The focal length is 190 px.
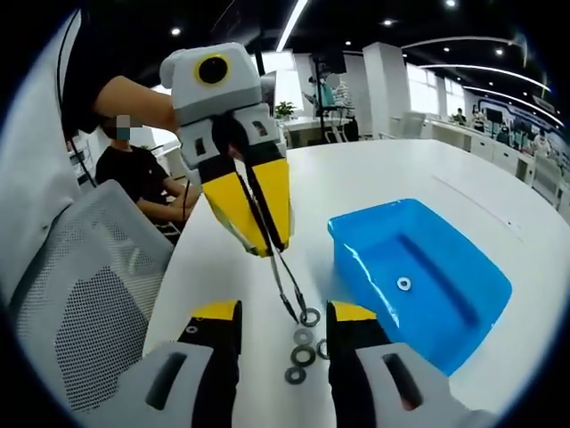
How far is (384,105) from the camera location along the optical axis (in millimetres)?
3162

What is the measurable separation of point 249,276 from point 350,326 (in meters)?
0.143

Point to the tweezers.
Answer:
(275, 267)

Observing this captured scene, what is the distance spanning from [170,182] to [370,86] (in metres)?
4.562

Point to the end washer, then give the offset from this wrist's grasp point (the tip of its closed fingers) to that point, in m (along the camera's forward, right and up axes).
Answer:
[310,316], offset (0.023, 0.017, -0.026)

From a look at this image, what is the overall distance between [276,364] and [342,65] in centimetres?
198.6

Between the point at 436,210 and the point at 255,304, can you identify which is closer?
the point at 255,304

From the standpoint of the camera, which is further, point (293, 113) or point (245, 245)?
point (293, 113)

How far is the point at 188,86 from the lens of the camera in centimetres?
10.4

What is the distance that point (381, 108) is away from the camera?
328.1 centimetres

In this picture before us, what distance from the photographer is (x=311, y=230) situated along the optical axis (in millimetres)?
257

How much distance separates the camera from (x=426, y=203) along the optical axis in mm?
267

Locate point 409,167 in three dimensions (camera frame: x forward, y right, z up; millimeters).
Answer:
(424, 339, 139)

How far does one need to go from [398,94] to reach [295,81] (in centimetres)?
238.1

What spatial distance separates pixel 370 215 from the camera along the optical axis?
0.608 feet

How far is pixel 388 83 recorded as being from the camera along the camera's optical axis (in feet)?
9.282

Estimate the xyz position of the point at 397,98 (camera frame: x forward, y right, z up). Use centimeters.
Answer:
(300.4, 247.9, 264.8)

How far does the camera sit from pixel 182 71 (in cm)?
9.4

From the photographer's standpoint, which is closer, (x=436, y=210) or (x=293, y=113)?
(x=436, y=210)
